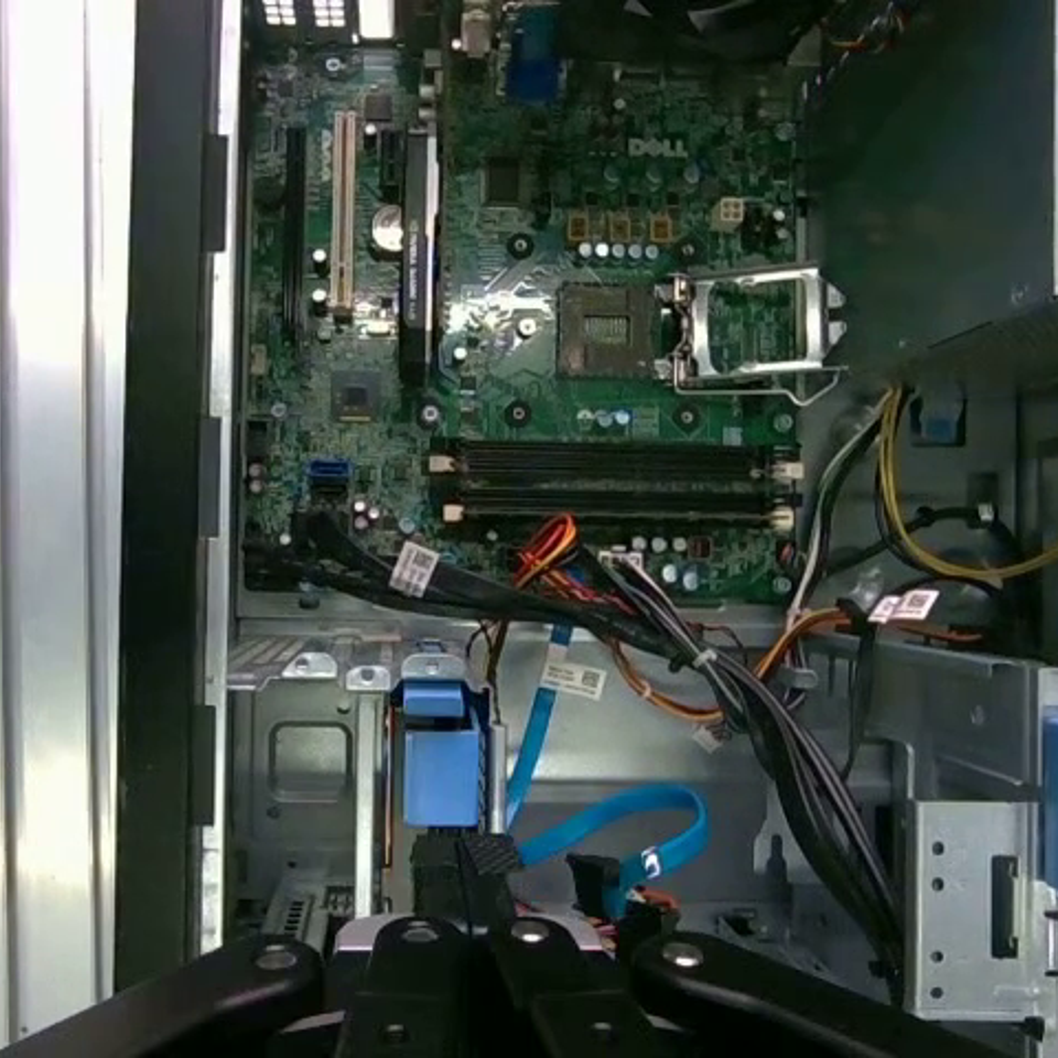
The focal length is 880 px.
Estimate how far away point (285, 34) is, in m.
0.381
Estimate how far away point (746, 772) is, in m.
0.399
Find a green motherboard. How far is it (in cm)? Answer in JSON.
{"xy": [631, 177], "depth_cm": 38.8}
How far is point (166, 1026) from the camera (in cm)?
9.3
